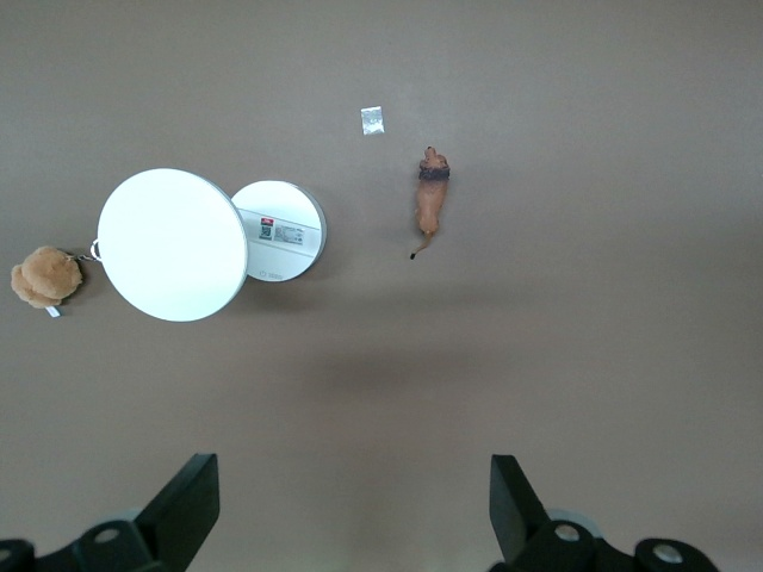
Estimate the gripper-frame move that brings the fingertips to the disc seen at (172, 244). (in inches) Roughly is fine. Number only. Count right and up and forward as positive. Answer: [-6, 3, 8]
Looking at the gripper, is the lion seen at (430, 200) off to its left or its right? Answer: right
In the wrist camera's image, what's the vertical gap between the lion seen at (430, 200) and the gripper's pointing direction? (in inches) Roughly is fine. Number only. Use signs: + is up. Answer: 5
